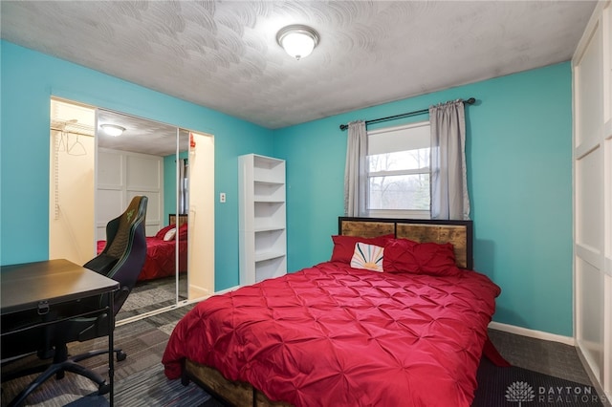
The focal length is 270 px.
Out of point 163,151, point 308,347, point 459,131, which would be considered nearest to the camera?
point 308,347

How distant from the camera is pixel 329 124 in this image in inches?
153

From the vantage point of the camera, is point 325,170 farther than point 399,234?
Yes

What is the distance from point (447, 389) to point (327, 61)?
93.9 inches

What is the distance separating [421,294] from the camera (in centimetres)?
193

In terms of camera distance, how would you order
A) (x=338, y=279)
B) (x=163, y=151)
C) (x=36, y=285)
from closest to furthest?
1. (x=36, y=285)
2. (x=338, y=279)
3. (x=163, y=151)

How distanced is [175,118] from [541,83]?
3695 millimetres

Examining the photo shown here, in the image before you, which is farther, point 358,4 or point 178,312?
point 178,312

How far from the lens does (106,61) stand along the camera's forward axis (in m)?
2.37

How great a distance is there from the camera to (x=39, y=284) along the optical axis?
1500 mm

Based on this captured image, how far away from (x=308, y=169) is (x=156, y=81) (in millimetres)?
2164

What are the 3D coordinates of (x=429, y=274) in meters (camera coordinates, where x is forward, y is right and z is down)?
(2.49, 1.12, 0.64)

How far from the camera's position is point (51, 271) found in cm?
179

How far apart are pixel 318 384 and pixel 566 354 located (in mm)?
2316

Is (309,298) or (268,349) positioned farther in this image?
(309,298)

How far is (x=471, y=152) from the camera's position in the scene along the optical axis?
9.23 ft

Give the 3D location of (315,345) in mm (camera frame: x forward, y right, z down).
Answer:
(1252, 41, 647)

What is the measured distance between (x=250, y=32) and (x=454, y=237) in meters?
2.54

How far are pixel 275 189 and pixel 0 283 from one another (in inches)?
124

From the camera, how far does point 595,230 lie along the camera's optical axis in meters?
1.87

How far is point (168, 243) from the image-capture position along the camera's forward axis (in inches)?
134

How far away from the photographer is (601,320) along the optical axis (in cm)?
171

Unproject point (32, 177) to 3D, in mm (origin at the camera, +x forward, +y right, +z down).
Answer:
(2186, -2172, -209)
